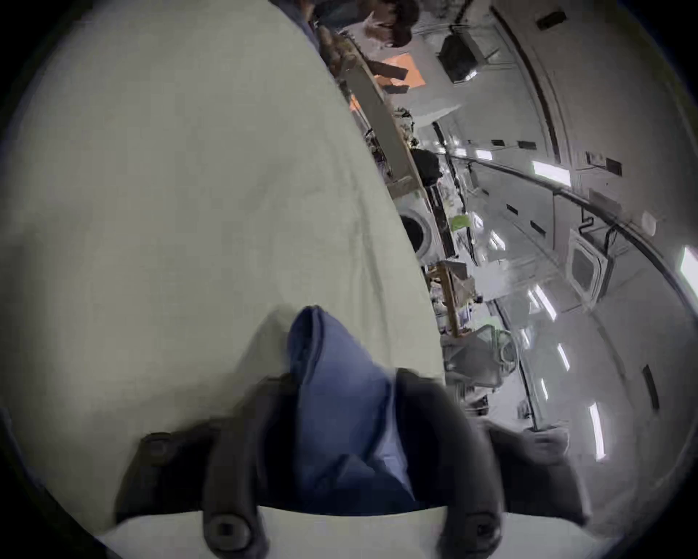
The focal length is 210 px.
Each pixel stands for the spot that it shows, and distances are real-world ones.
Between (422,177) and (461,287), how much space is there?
100.7 cm

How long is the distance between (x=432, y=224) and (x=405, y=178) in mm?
388

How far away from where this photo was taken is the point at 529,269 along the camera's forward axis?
5.27 meters

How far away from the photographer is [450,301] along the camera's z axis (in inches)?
65.25

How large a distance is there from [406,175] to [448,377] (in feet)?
4.89

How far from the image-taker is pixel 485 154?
15.652 feet

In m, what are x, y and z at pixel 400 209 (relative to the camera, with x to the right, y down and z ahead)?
(0.340, -0.473, 1.314)

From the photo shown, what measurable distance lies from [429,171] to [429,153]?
0.13m

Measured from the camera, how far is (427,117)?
4602mm

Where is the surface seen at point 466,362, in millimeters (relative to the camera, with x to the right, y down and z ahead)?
(914, 638, 1365)

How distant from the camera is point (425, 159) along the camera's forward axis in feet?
3.43

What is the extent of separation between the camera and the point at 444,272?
4.950 feet

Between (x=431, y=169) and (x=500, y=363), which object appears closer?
(x=431, y=169)

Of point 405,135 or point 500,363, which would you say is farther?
point 500,363

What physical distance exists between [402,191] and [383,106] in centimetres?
57.9

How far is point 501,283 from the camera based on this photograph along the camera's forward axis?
5.80 meters

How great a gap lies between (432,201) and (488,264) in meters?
6.24

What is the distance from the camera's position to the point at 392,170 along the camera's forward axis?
1.17 meters

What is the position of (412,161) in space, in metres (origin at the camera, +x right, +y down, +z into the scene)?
(0.332, -0.628, 0.945)

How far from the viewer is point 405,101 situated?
158.49 inches
